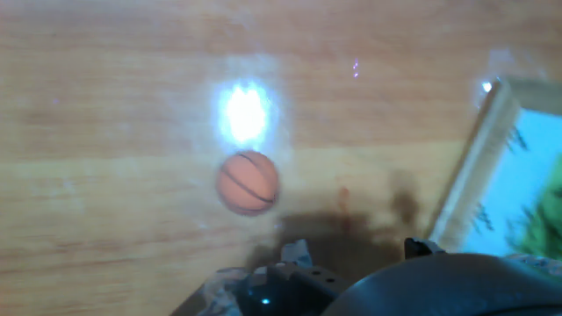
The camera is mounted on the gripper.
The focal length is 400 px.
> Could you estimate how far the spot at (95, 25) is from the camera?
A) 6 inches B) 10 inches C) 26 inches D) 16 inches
D
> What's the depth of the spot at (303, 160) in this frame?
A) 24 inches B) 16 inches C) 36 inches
B
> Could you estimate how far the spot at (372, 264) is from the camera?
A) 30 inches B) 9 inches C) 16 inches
C
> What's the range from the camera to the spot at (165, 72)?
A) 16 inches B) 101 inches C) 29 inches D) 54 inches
A
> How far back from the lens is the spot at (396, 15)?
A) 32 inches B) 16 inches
B
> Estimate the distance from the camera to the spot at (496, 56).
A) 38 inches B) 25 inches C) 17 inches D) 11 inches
C
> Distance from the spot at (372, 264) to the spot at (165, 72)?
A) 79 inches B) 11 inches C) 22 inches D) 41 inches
B
